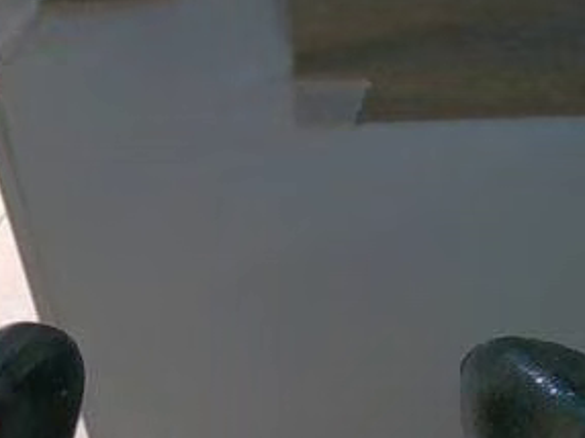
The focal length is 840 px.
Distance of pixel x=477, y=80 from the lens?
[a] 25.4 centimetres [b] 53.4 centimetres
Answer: b
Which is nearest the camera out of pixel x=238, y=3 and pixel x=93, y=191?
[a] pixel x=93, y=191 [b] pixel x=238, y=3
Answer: b
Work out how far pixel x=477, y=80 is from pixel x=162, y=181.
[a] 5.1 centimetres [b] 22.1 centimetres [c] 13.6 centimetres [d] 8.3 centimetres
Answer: b
